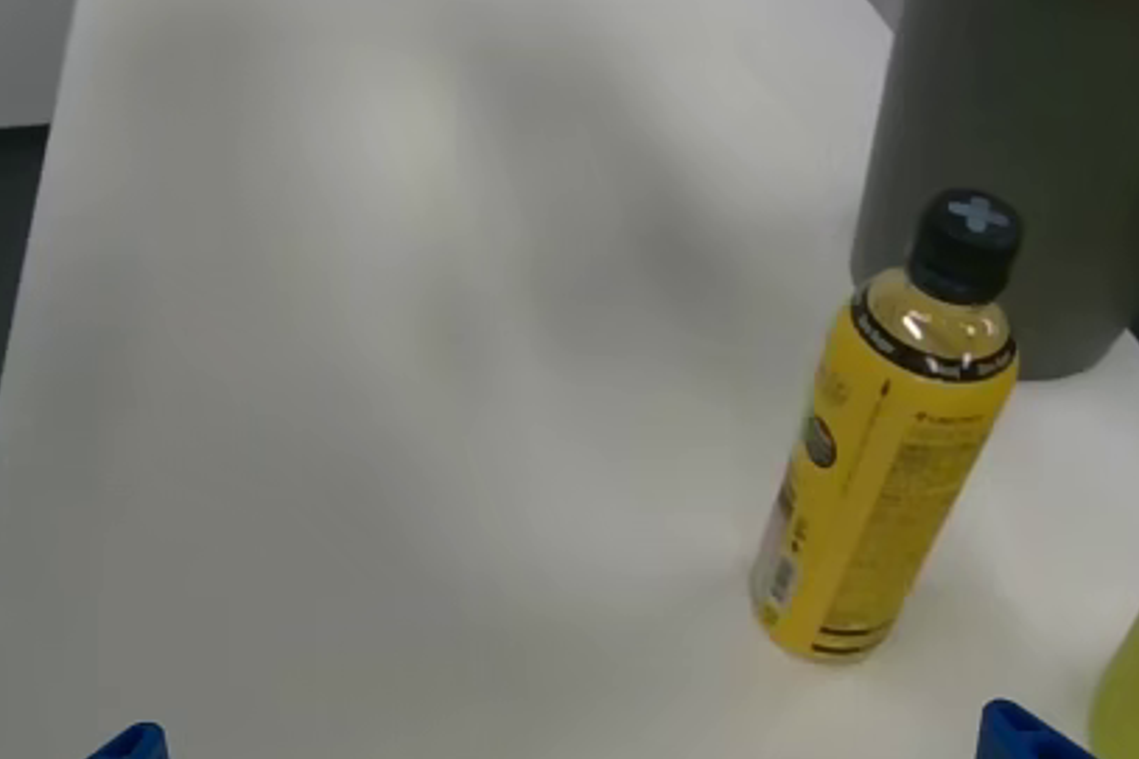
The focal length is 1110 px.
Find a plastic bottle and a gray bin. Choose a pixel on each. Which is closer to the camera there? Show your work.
Plastic bottle: at (888, 477), depth ≈ 37.1 cm
Gray bin: at (1098, 82), depth ≈ 44.8 cm
Depths: 37.1 < 44.8
Answer: plastic bottle
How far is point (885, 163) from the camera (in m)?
0.567
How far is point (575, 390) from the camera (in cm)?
55.9
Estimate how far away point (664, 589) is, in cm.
48.1
